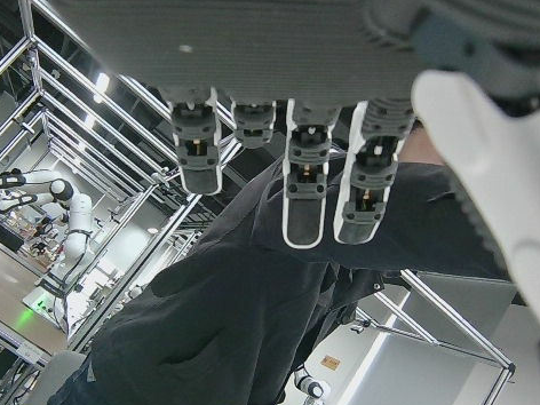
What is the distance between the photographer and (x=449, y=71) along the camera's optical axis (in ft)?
0.27

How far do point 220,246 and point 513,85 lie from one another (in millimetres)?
917

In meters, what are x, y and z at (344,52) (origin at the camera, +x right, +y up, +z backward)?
(0.013, 0.026, -0.093)

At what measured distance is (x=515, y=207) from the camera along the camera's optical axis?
0.262 ft

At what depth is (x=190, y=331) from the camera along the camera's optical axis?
0.96 m

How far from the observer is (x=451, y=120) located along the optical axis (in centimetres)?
8.3

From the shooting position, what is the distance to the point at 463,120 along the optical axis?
81mm

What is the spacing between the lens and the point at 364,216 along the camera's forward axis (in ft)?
0.74

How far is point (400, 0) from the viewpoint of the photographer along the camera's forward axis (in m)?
0.08

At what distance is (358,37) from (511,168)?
32 mm

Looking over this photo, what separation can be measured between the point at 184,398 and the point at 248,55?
96.9 cm

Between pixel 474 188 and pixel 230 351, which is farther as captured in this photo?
pixel 230 351

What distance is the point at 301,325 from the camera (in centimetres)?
102.4

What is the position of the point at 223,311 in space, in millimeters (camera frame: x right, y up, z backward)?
(-86, -202, -967)

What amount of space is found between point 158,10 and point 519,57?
0.173ft

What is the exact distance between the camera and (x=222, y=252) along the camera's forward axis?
97.4 cm

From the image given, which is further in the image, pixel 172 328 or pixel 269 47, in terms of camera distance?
pixel 172 328

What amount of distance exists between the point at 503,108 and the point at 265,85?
0.143 ft

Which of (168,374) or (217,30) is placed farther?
(168,374)

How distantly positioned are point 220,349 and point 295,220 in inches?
30.93

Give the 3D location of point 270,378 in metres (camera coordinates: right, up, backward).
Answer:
(0.001, -0.355, -1.056)
